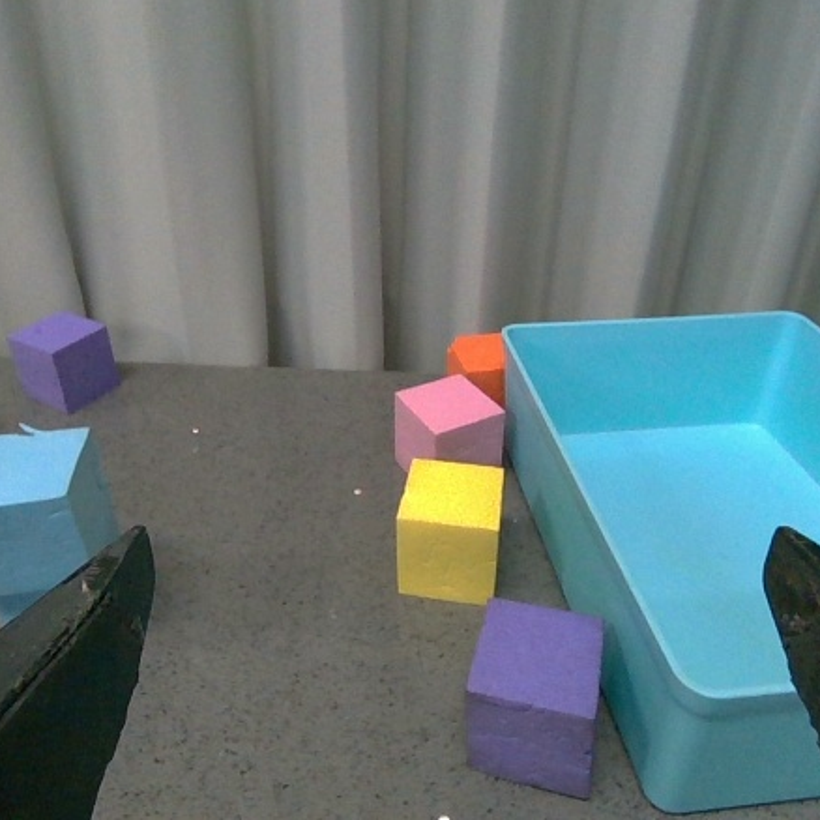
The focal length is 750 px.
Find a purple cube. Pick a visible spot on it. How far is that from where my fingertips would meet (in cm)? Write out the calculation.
Where the fingertips would meet: pixel (441, 547), depth ≈ 10.0 cm
Purple cube: pixel (64, 356), depth ≈ 62.1 cm
Ahead = object depth - fingertip depth = 62.1 - 10.0 = 52.1 cm
Right of the fingertips ≈ -27.4 cm
Down from the fingertips ≈ -4.2 cm
Total distance = √(ahead² + right² + down²) = √(52.1² + (-27.4)² + (-4.2)²) = 59.0 cm
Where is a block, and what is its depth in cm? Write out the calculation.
Position in the image: (538, 659)
Edges: (525, 782), (539, 607)
Span in pixels = √((539 - 525)² + (782 - 607)²) = 176 px
Real span ≈ 8.0 cm
Depth = focal length · real span / span in pixels = 750 · 8.0 / 176 = 34.1 cm
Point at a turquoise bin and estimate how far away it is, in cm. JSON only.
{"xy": [671, 437], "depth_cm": 60.4}
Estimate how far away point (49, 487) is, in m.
0.374
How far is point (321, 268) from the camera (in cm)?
66.6
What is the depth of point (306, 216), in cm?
64.6
